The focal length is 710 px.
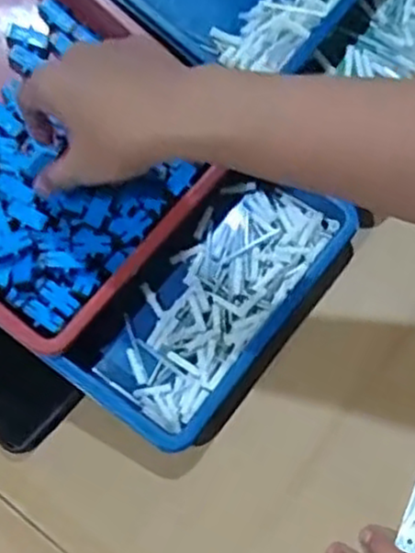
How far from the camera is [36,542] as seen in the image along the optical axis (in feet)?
1.68

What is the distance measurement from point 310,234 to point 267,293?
6.0 cm

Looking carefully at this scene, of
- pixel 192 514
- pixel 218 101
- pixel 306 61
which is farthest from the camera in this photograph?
pixel 306 61

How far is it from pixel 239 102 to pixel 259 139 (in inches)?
0.88

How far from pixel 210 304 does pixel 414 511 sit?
21.7 cm

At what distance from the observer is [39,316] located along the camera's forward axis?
0.52 meters

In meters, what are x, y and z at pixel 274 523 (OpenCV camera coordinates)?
(0.048, 0.177, 0.492)

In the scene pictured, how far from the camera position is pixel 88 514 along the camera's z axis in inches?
20.40

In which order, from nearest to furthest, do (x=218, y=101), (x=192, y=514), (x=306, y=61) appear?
(x=218, y=101) → (x=192, y=514) → (x=306, y=61)

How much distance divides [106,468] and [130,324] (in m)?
0.11

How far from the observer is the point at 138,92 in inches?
16.63

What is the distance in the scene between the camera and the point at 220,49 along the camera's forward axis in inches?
23.70

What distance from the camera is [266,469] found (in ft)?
1.66

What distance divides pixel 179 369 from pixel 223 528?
0.405ft

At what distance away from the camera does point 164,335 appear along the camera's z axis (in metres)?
0.55

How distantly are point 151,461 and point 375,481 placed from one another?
16.7 cm

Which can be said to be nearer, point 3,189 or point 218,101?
point 218,101

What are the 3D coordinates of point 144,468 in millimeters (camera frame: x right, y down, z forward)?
(-47, 144, 525)

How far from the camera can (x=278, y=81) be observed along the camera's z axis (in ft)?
1.31

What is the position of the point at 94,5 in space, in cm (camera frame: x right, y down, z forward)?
(-8.5, -20.5, 57.6)

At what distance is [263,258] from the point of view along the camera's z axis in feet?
1.87

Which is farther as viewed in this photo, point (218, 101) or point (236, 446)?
point (236, 446)
